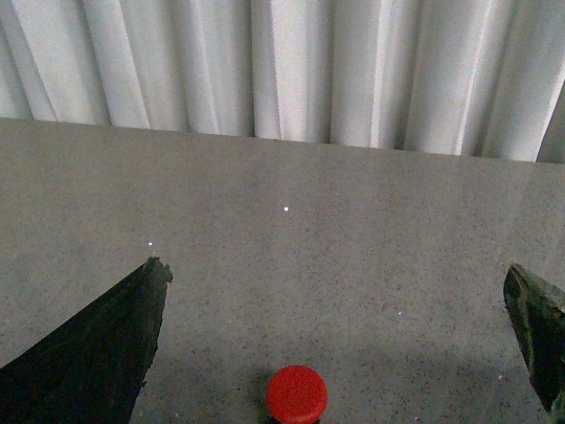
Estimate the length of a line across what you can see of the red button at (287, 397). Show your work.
Real size ≈ 3.9 cm
Opposite edges: (265, 397), (328, 397)
Size in pixels = 328 − 265 = 63 px
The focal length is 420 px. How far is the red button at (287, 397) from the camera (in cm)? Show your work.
Distance = focal length × real size ÷ size in pixels = 420 × 3.9 ÷ 63 = 26.0 cm
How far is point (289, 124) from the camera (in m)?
0.693
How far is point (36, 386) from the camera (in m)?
0.062
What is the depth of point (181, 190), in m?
0.587
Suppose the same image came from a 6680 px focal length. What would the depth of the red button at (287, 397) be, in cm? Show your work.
Distance = focal length × real size ÷ size in pixels = 6680 × 3.9 ÷ 63 = 413.5 cm
